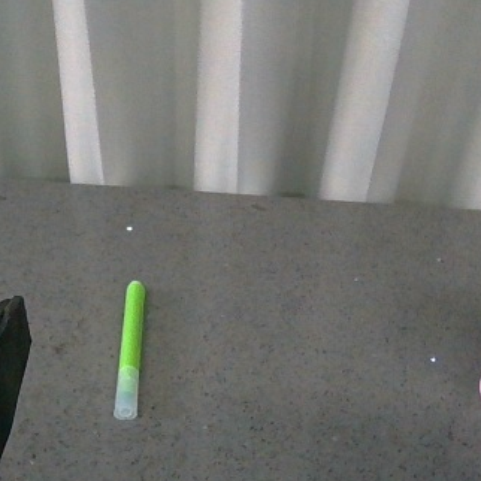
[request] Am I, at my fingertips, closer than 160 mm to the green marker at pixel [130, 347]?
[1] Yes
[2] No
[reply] 2
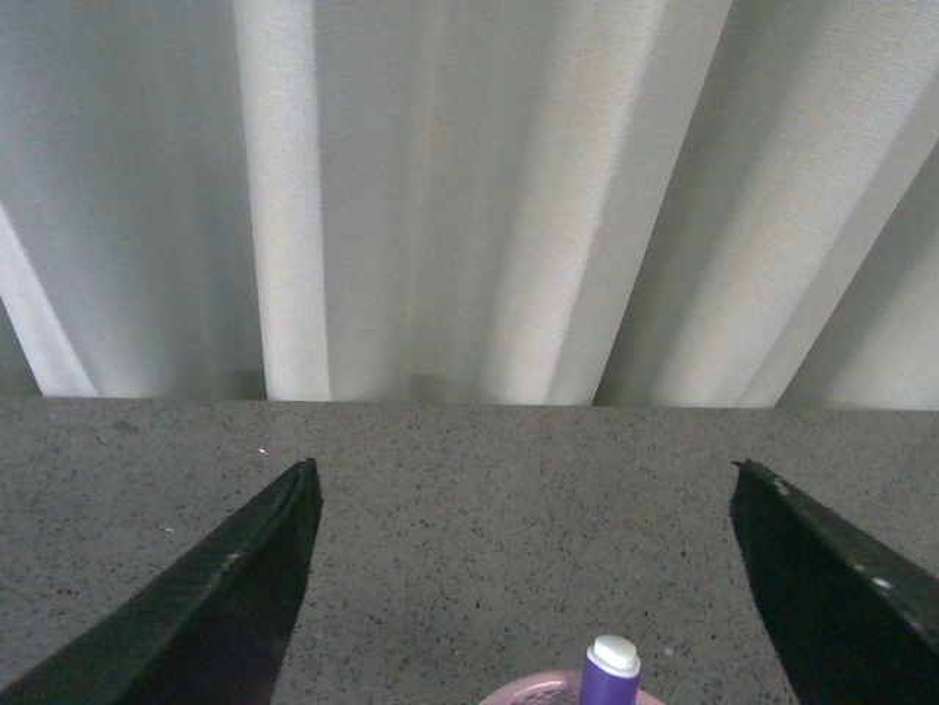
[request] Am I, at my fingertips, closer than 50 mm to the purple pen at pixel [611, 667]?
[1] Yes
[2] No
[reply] 2
